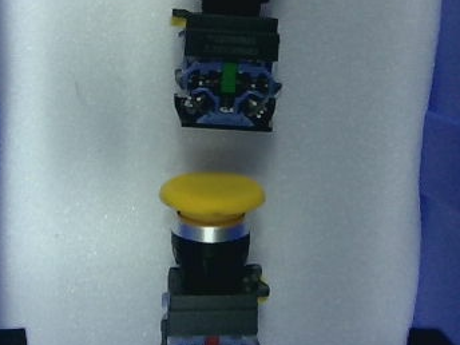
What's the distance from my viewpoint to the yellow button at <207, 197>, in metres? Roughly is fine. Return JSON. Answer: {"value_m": 0.22}
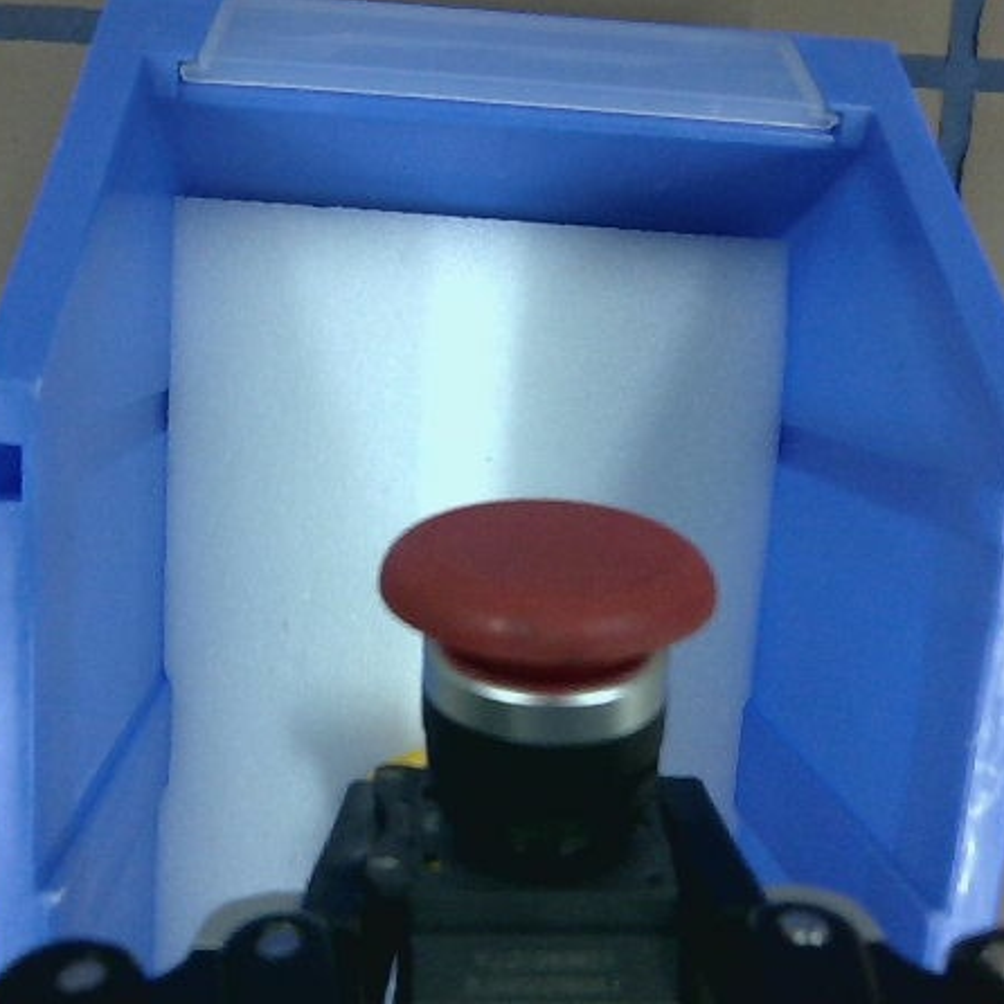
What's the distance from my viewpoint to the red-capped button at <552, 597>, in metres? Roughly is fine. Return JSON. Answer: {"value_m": 0.12}
